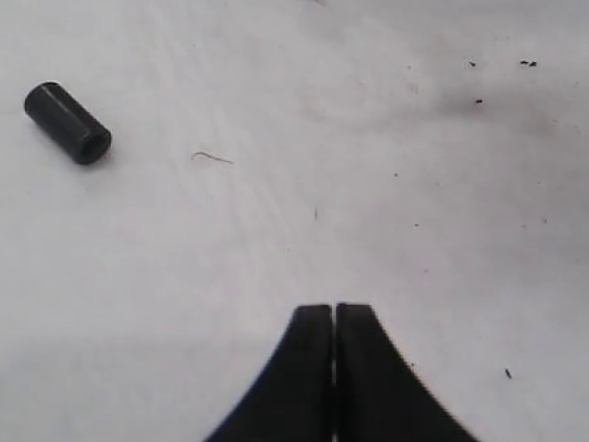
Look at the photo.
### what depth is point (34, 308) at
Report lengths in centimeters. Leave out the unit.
22.9

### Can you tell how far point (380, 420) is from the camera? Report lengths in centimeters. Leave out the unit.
8.0

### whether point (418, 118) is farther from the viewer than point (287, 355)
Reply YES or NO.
YES.

